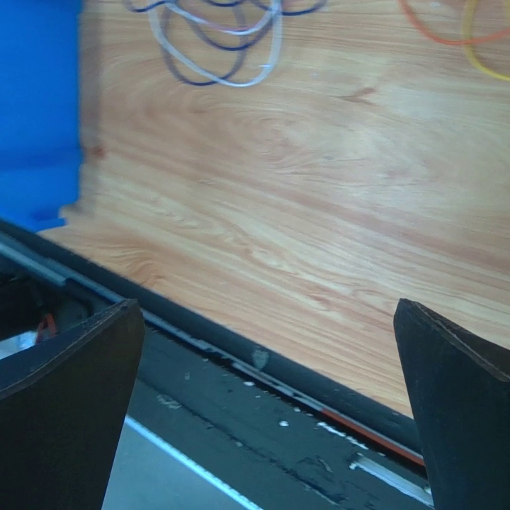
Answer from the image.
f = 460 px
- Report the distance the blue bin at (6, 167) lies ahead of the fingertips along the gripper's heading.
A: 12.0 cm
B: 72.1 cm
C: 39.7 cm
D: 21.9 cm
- D
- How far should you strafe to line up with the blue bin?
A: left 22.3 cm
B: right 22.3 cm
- A
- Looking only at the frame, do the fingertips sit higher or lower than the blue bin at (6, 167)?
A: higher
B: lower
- B
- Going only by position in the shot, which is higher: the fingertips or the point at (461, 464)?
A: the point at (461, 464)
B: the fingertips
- B
